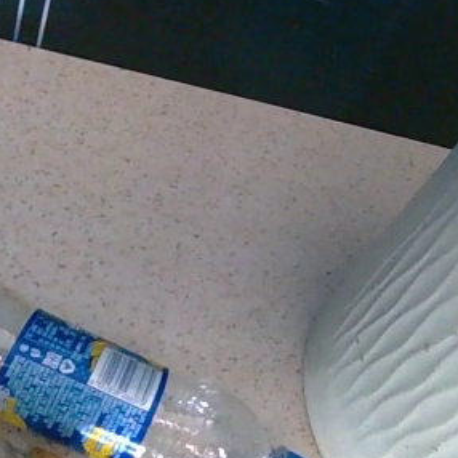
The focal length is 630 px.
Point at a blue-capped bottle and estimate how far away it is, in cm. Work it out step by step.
Pixel: (10, 362)
Endpoints: (76, 451), (119, 347)
Apparent size = sqrt((119 - 76)^2 + (451 - 347)^2) = 113 px
Actual size ≈ 5.3 cm
Distance = focal length * actual size / apparent size = 630 * 5.3 / 113 = 29.5 cm
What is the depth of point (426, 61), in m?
0.580
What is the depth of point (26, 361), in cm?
29.7
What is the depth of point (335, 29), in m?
0.538
